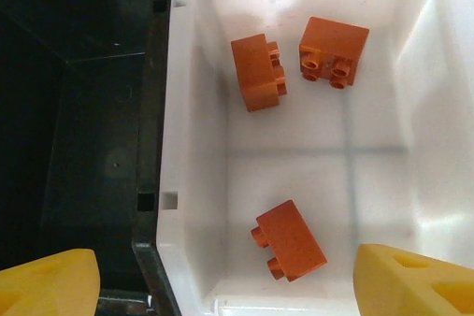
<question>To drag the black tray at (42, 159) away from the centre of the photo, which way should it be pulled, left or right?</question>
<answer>Left</answer>
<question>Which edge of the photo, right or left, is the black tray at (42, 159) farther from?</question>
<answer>Right</answer>
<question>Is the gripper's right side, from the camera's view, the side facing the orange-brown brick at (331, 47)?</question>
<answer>Yes</answer>
